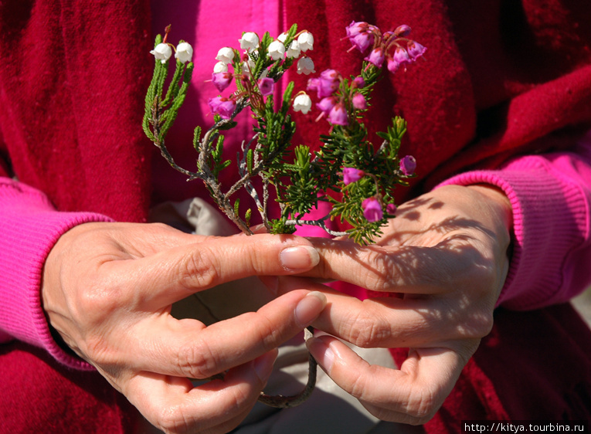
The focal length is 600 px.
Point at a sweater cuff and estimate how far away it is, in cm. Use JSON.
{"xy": [536, 229], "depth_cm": 24.1}
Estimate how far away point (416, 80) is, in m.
0.259
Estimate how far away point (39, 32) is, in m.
0.245
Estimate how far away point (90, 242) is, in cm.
19.9
